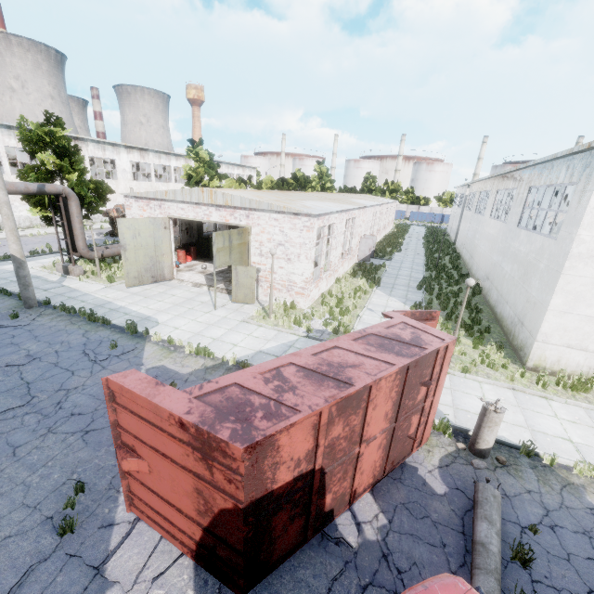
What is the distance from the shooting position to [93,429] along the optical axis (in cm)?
761

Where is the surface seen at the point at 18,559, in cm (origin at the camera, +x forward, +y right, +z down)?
(495, -465, 437)

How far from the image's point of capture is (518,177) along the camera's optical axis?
58.1 feet

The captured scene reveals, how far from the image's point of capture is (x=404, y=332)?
6973 mm

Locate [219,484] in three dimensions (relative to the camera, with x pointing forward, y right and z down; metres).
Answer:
(4.07, -1.06, 2.58)

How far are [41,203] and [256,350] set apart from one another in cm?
1682

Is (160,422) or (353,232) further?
(353,232)

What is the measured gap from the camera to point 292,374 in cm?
512

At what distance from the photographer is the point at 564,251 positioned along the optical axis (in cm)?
1046

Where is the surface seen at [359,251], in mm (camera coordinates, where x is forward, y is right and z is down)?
(27594, 5821, -4268)

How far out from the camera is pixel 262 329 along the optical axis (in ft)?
44.1

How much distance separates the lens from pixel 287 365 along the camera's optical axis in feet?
17.6

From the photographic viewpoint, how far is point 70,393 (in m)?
8.75

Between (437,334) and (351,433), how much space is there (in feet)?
10.7

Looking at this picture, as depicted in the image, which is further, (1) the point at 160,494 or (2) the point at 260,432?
(1) the point at 160,494

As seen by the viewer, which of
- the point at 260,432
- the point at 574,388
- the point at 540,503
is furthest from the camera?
the point at 574,388

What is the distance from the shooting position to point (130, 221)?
639 inches

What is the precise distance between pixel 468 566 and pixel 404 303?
13.8 metres

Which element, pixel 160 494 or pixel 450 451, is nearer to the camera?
pixel 160 494

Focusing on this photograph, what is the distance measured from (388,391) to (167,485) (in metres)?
4.11

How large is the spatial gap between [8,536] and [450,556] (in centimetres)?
795

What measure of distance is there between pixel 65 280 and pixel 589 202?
24.7m

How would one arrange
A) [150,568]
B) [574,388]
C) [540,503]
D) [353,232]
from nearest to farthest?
[150,568], [540,503], [574,388], [353,232]
